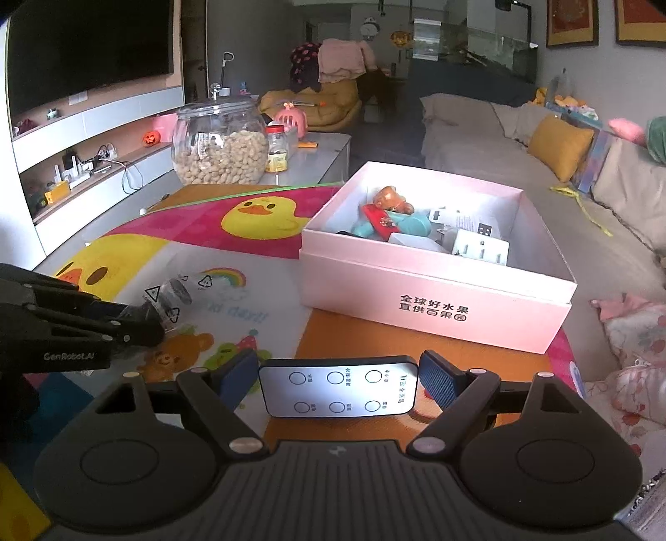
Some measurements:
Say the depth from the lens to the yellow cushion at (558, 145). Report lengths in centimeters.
96.4 centimeters
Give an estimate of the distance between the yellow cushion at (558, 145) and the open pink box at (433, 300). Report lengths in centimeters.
128.4 centimeters
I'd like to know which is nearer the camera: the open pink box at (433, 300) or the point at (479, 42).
The open pink box at (433, 300)
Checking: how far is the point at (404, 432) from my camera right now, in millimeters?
160 millimeters
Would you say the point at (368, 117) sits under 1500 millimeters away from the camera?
No
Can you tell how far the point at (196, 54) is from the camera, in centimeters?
220.1 centimeters
